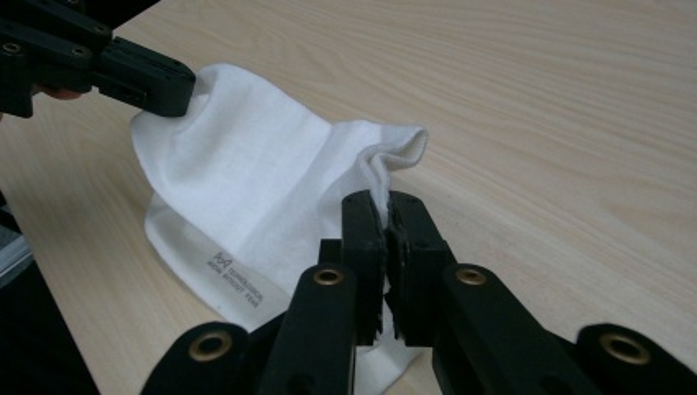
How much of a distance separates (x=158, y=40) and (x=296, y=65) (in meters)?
0.180

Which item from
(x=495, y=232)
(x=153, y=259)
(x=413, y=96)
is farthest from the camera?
(x=413, y=96)

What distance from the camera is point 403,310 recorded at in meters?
0.076

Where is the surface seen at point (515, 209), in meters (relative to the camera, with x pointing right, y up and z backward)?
(0.092, -0.007, -0.195)

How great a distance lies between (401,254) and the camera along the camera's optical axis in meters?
0.078

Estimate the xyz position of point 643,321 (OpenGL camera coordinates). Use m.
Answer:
(0.130, -0.055, -0.156)

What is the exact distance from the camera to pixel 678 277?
0.163 metres

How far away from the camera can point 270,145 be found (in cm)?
18.0

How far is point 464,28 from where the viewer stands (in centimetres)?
28.9

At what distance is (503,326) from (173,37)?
421mm

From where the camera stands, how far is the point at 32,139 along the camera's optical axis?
0.316 m

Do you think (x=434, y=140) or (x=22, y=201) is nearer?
(x=434, y=140)

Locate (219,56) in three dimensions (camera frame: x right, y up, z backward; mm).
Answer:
(-120, 131, -334)

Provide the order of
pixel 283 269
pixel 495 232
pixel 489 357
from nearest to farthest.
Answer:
pixel 489 357, pixel 283 269, pixel 495 232

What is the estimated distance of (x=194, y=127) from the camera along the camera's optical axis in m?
0.178

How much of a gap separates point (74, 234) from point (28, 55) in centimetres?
14.2

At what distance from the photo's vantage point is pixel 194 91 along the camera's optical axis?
0.189 metres

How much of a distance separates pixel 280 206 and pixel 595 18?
0.917ft

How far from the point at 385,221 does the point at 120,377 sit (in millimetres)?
179

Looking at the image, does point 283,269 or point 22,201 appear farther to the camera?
point 22,201

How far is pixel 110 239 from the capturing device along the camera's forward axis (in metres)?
0.235

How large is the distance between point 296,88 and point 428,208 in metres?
0.152

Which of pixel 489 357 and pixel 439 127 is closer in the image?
pixel 489 357
